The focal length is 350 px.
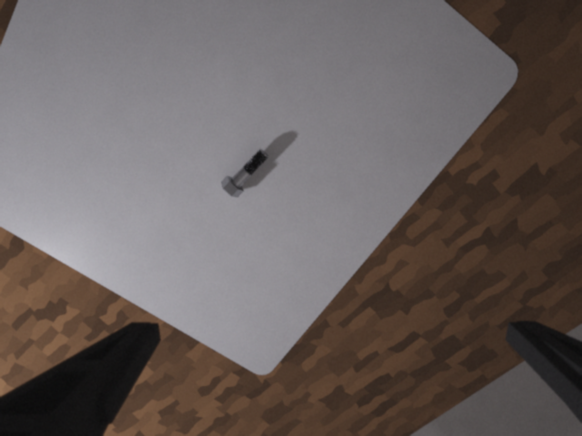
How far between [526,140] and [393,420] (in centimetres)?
34.7

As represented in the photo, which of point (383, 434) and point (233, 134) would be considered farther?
point (383, 434)

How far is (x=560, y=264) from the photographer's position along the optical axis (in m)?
0.355

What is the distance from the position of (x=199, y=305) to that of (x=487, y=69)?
36.2cm

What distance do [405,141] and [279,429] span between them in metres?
0.372

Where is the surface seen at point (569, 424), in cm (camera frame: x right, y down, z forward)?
(127.0, 94.2, 157.6)

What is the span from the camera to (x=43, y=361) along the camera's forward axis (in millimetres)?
409

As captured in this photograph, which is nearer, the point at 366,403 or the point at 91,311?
the point at 91,311

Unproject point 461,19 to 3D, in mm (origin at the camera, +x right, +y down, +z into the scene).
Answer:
(143, -166, 290)

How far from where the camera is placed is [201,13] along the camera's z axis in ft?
0.963

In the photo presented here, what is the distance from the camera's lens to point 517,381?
151.1cm

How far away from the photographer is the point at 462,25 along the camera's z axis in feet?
0.955

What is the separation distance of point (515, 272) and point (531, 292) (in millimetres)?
31

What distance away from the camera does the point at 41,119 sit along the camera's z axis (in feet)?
1.062

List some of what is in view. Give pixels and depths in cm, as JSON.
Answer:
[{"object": "bolt", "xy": [243, 174], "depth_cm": 31.9}]

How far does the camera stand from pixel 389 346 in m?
0.390

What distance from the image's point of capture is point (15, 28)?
0.987 feet
